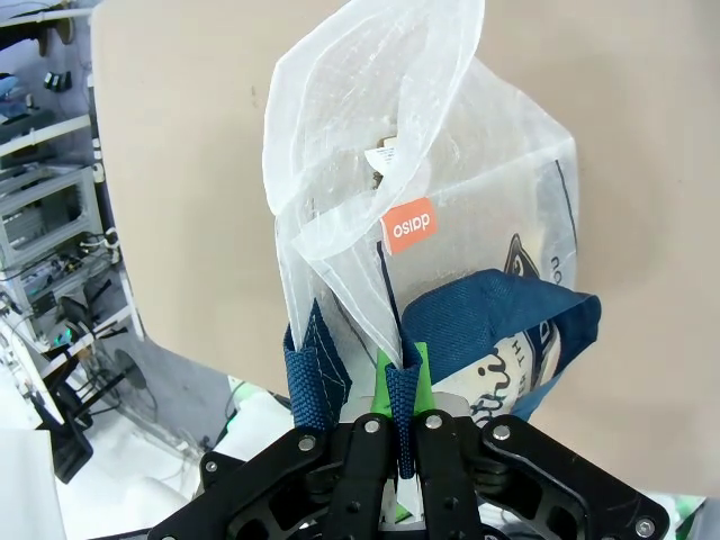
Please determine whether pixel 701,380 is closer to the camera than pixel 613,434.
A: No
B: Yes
B
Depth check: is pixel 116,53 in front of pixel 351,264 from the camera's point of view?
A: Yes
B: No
B
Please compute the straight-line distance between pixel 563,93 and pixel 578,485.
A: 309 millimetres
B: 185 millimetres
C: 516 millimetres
A
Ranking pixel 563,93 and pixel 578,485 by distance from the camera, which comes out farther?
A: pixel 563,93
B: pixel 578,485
A
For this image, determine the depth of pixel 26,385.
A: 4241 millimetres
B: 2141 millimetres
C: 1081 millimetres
C
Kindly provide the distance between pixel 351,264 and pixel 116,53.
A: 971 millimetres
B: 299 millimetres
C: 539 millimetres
C
